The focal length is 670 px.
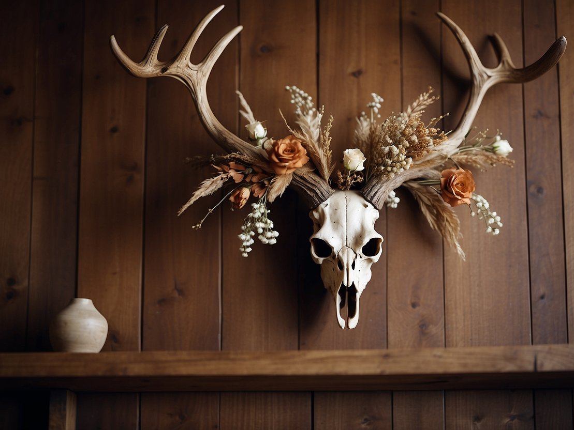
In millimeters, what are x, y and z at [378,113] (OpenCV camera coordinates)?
(253, -282, 1852)

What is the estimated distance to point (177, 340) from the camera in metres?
1.80

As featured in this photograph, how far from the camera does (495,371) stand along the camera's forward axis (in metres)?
1.48

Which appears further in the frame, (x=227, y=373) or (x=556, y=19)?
(x=556, y=19)

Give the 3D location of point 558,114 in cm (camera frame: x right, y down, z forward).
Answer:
(77, -29, 189)

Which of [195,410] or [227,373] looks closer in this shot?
[227,373]

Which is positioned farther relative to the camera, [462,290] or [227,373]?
[462,290]

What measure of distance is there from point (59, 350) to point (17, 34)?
3.15 feet

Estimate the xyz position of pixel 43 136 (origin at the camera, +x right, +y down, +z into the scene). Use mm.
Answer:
(-697, -224, 1922)

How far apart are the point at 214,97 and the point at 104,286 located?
61cm

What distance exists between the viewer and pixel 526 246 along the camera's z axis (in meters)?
1.82

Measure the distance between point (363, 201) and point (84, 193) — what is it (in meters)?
0.79

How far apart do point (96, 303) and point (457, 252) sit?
1.00 m

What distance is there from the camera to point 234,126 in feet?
6.18

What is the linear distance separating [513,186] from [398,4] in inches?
24.6

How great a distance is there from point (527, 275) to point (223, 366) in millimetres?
871

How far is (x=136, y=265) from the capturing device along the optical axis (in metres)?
1.84

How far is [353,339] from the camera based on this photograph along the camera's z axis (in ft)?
5.84

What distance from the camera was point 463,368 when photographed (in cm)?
148

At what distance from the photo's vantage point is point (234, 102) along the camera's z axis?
6.24ft

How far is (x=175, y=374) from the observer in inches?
59.8
